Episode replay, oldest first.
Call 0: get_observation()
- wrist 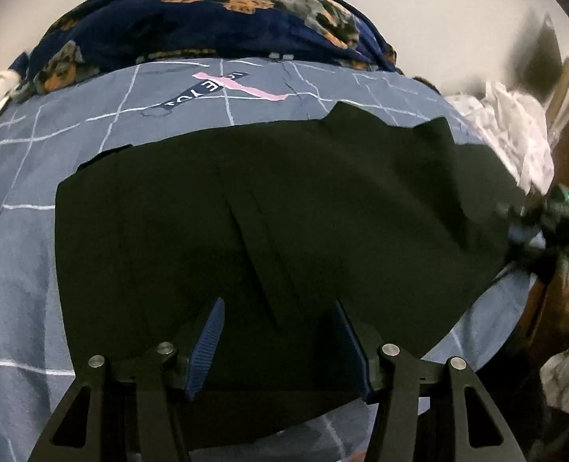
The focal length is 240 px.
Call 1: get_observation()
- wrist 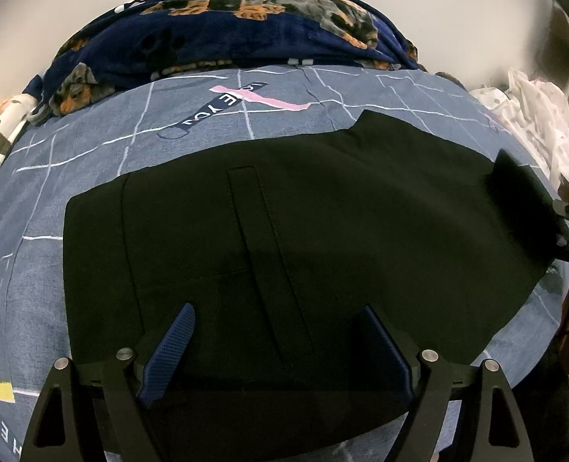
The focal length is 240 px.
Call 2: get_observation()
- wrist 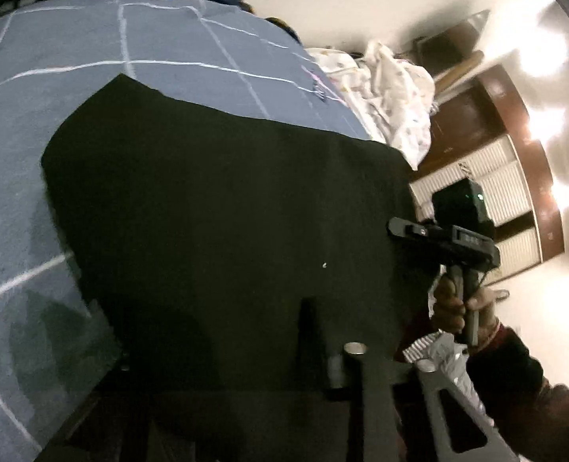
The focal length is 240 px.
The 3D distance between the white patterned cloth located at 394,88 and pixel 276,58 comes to 71cm.
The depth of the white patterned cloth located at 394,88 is 77cm.
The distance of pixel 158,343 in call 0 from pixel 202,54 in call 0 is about 39cm.
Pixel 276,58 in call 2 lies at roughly 31cm from the camera.
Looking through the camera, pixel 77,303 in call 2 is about 7cm away.
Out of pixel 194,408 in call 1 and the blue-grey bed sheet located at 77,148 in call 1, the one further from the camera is the blue-grey bed sheet located at 77,148 in call 1.
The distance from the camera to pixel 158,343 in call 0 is 9cm.
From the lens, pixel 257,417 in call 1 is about 8cm away.
